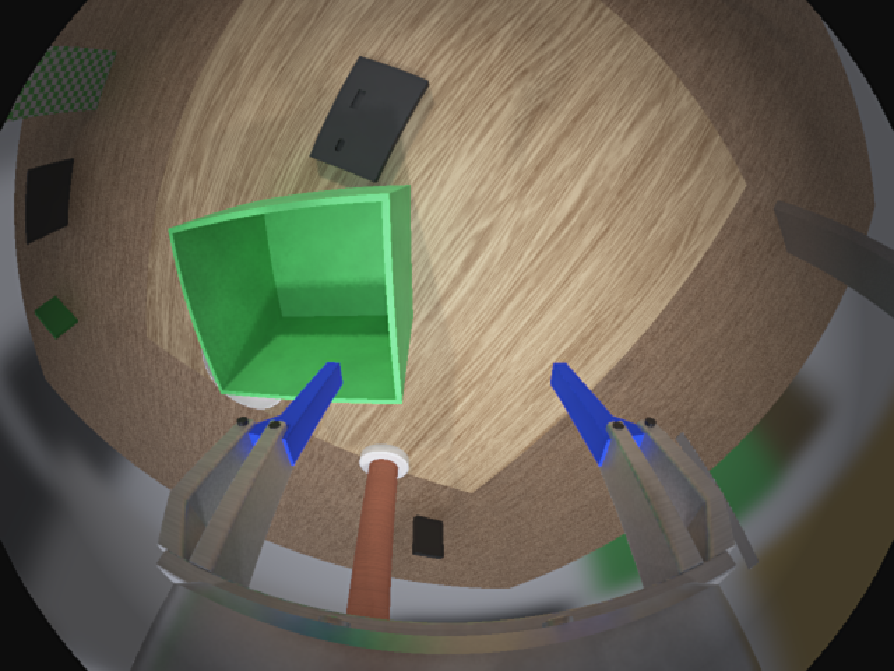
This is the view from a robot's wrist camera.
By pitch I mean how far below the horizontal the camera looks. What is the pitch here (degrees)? 60
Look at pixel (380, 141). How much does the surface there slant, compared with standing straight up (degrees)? 90
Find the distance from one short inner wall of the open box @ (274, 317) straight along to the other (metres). 0.174
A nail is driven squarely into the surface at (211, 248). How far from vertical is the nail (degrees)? 90
